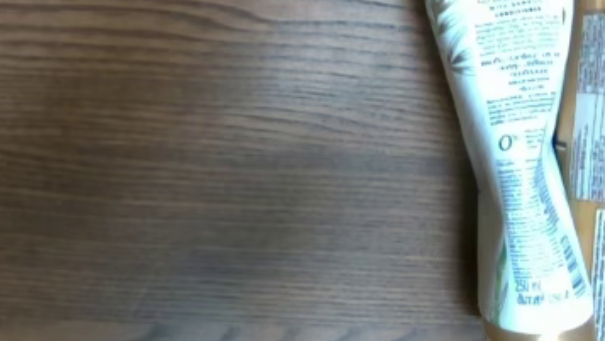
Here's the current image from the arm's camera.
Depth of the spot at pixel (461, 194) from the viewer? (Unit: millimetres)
Approx. 272 mm

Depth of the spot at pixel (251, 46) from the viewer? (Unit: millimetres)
Approx. 251 mm

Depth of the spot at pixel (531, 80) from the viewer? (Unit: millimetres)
Approx. 224 mm

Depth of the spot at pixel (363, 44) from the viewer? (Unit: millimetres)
Approx. 255 mm

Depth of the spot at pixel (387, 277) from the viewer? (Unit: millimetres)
Approx. 278 mm

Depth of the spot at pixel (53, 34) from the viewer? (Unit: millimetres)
Approx. 243 mm

